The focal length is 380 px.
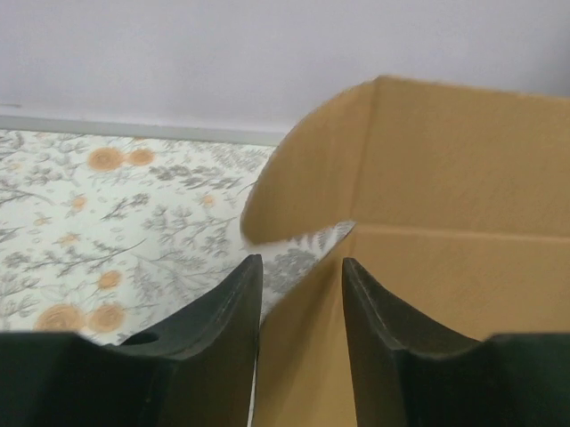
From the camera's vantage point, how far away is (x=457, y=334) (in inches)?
2.98

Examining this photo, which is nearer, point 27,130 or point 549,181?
point 549,181

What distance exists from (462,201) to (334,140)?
7.2 centimetres

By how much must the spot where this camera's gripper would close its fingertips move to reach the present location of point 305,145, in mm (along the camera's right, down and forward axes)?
(0, -47, 3)

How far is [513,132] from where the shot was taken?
0.17 metres

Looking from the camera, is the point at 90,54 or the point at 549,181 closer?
the point at 549,181

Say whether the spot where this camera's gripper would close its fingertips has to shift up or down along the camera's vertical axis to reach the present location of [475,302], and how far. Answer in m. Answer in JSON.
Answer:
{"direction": "down", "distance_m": 0.029}

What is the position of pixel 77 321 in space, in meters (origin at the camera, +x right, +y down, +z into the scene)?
(-0.188, 0.099, 0.359)

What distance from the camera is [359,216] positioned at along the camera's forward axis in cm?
17.4

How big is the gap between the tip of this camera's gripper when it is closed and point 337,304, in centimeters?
4.1

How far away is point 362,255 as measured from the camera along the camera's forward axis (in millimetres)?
181

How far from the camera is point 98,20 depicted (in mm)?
418

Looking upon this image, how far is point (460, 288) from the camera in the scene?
0.20 metres

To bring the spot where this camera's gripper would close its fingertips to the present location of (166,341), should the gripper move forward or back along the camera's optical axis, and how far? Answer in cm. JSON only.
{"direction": "back", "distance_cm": 7.6}

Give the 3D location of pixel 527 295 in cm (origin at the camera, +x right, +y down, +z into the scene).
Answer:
(13.9, 4.7, 20.8)

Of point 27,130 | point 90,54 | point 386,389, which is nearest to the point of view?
point 386,389

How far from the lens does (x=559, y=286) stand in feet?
0.69

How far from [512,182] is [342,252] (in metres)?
0.09

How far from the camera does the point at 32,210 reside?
423 millimetres

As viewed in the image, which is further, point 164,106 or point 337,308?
point 164,106

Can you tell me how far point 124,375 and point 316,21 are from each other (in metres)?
0.44

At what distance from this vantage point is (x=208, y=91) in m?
0.49

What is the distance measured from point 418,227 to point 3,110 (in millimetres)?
545

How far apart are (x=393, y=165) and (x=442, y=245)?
5.2 cm

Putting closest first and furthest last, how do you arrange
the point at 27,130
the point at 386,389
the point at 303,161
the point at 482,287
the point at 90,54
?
the point at 386,389 → the point at 303,161 → the point at 482,287 → the point at 90,54 → the point at 27,130

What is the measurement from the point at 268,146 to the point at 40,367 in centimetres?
49.1

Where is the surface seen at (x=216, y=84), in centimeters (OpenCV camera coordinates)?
(-8.4, -16.1, 48.2)
